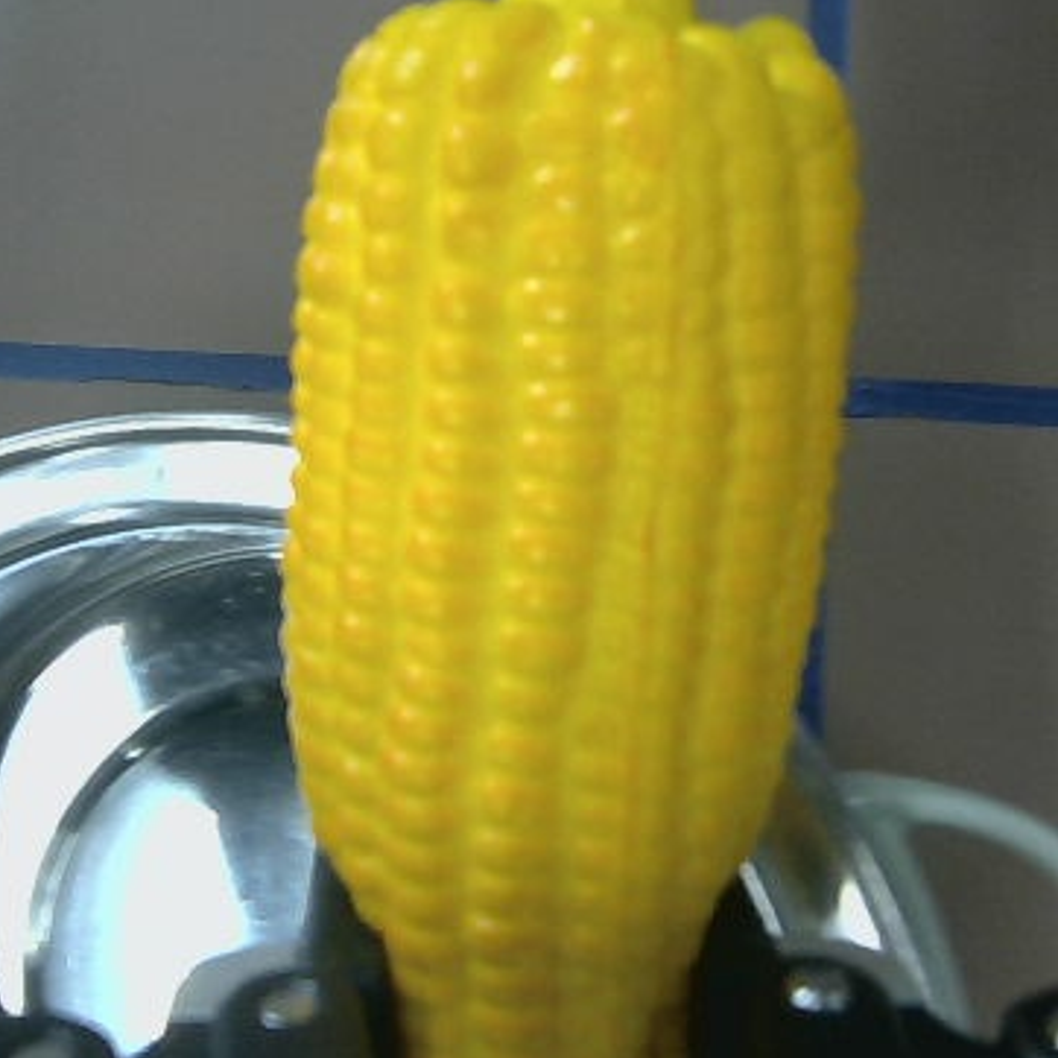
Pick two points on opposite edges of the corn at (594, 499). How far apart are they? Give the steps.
True span ≈ 4.8 cm
Edge pixels: (297, 478), (825, 517)
Apparent span = √((825 - 297)² + (517 - 478)²) = 529 px
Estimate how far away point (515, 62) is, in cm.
11.3
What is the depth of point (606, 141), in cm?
11.1
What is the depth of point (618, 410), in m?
0.112
